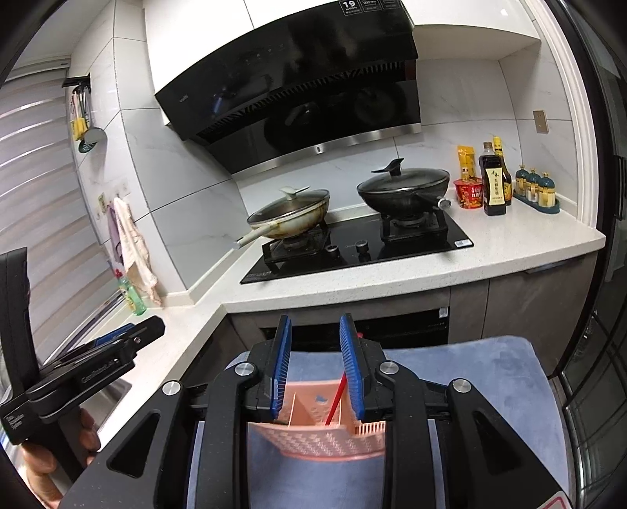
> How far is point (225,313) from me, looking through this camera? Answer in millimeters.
Point (225,313) sits about 742mm away.
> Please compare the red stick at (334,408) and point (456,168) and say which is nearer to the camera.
The red stick at (334,408) is nearer the lens.
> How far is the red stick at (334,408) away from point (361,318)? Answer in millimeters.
Somewhere around 401mm.
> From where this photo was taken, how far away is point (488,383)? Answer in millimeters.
301mm.
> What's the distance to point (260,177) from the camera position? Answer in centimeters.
Point (260,177) sits about 111.9cm away.
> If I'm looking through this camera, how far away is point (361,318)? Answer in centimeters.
About 65.5cm from the camera.
